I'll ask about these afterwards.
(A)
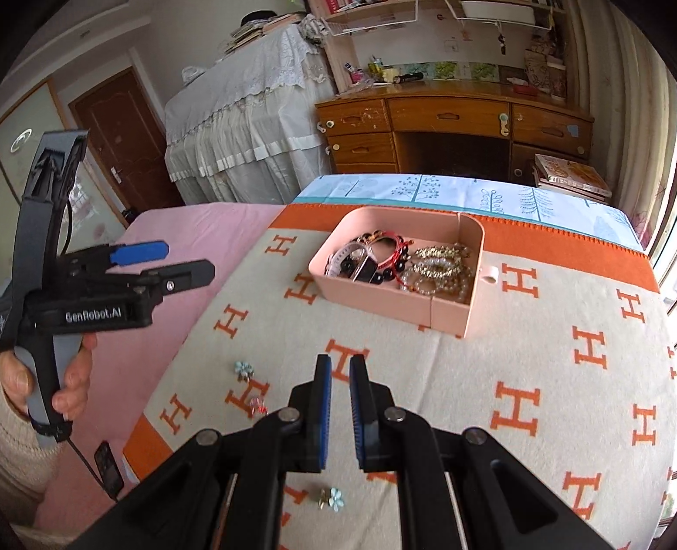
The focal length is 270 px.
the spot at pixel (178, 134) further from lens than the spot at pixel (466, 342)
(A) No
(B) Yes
(B)
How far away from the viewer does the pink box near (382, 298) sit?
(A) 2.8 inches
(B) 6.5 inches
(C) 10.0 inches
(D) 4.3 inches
(C)
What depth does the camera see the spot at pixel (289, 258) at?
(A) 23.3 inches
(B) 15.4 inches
(B)
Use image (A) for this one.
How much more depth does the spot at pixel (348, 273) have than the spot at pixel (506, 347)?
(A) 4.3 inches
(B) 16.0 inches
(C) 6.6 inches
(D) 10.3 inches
(A)
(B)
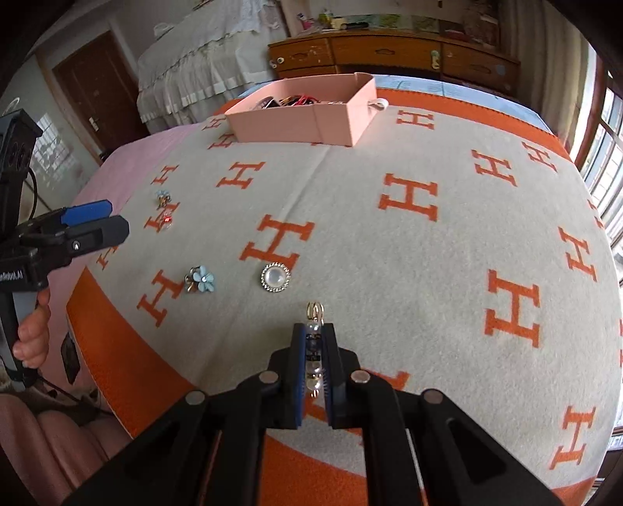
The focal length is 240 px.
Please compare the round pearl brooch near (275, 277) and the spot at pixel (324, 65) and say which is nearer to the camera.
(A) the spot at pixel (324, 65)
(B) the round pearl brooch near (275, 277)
(B)
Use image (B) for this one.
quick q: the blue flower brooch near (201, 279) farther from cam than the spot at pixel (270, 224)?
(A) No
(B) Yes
(A)
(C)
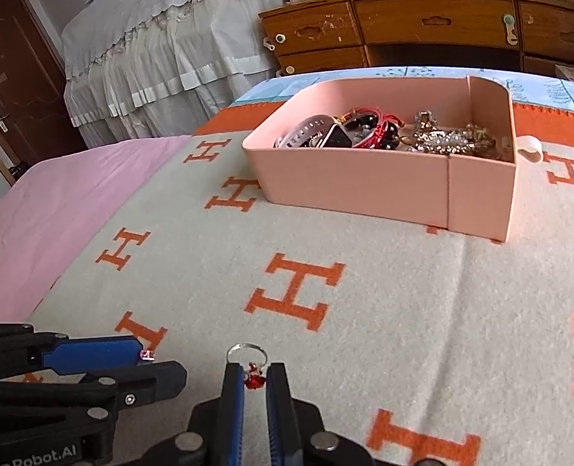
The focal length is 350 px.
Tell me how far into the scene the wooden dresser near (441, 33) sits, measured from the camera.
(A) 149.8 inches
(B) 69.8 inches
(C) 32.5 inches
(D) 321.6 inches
(C)
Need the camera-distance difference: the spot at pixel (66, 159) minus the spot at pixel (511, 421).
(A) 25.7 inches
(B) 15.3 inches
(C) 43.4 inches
(C)
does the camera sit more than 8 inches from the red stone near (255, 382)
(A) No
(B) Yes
(A)
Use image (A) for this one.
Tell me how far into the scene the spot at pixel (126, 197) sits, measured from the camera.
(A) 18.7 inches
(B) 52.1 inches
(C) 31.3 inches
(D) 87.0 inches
(D)
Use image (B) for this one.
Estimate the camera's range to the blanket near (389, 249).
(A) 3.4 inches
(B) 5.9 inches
(B)
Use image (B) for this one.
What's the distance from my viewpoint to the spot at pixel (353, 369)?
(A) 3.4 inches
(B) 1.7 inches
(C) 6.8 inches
(A)
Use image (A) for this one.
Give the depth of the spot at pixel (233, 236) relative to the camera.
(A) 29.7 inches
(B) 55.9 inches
(A)
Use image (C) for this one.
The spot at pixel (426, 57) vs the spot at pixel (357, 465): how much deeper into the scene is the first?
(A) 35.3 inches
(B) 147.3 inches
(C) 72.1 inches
(A)
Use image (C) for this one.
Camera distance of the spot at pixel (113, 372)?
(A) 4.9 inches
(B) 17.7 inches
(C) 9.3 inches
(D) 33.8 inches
(A)
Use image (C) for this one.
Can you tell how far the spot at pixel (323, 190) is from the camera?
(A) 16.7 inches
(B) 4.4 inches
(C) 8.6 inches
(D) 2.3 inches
(C)
